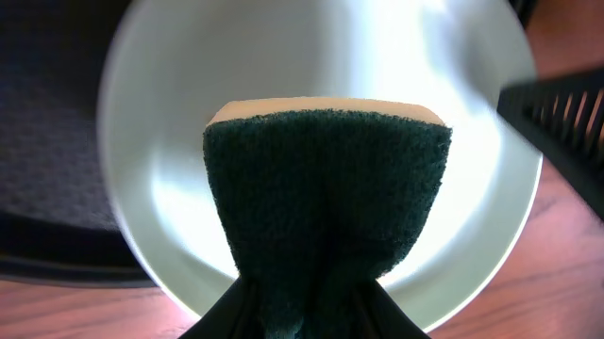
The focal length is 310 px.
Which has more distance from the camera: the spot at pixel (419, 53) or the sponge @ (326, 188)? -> the spot at pixel (419, 53)
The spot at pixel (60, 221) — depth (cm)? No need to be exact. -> 13 cm
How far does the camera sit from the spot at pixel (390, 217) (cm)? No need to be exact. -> 7 cm
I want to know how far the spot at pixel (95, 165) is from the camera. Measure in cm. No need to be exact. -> 13 cm
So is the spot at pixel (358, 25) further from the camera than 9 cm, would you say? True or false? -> true
